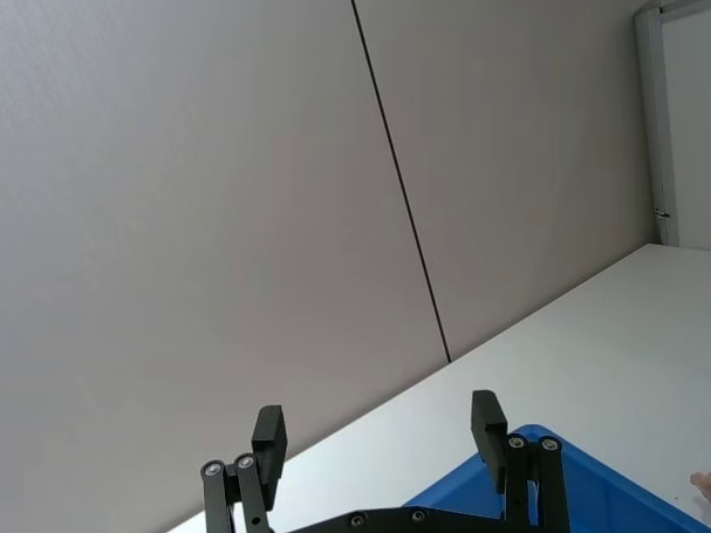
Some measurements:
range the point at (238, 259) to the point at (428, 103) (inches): 11.1
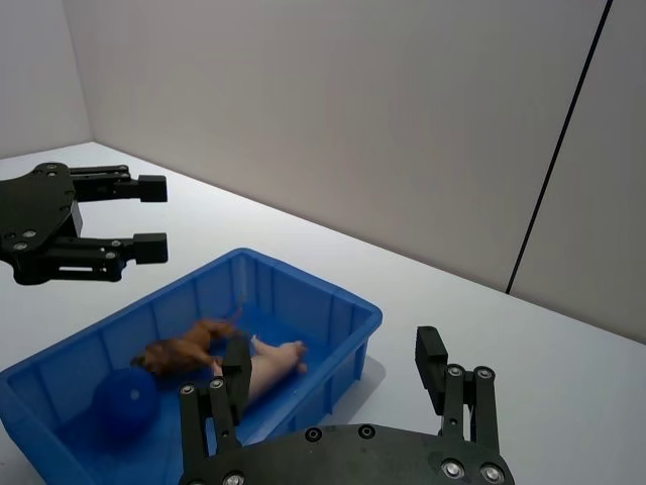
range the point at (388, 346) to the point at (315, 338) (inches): 3.0
